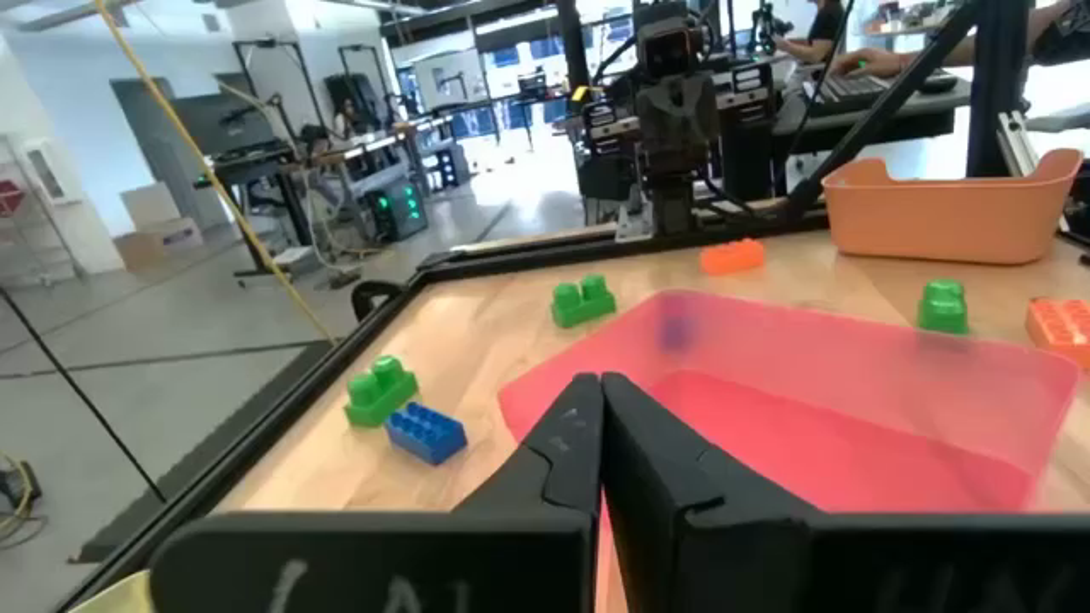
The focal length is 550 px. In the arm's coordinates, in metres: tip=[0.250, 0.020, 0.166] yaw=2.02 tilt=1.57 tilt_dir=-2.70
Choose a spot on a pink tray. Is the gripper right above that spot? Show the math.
Pink tray: at (891, 418)
Going straight down, the gripper lands: below the image
Gap right in the image ~ 0.172 m
Gap up in the image ~ 0.200 m
Image right, in the arm's axes = (cos(yaw), sin(yaw)) = (cos(2.02), sin(2.02)) = (-0.434, 0.901)
Image up, in the arm's axes = (-sin(yaw), cos(yaw)) = (-0.901, -0.434)
Move = gap right * image right + gap up * image up = 0.172 * (-0.434, 0.901) + 0.200 * (-0.901, -0.434) = (-0.255, 0.068) m
Goal = tip + move = (0.250, 0.020) + (-0.255, 0.068) = (-0.005, 0.088) m
Distance to move = sqrt((-0.255)**2 + 0.068**2) = 0.264 m
Lined up (within 0.02 m)? 0.264 >= 0.02, so no
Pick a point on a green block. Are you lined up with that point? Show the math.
Green block: at (384, 389)
Going straight down, the gripper lands: below the image
Gap right in the image ~ -0.187 m
Gap up in the image ~ 0.333 m
Image right, in the arm's axes = (cos(yaw), sin(yaw)) = (cos(2.02), sin(2.02)) = (-0.434, 0.901)
Image up, in the arm's axes = (-sin(yaw), cos(yaw)) = (-0.901, -0.434)
Move = gap right * image right + gap up * image up = -0.187 * (-0.434, 0.901) + 0.333 * (-0.901, -0.434) = (-0.219, -0.313) m
Goal = tip + move = (0.250, 0.020) + (-0.219, -0.313) = (0.031, -0.293) m
Distance to move = sqrt((-0.219)**2 + (-0.313)**2) = 0.382 m
Lined up (within 0.02 m)? 0.382 >= 0.02, so no
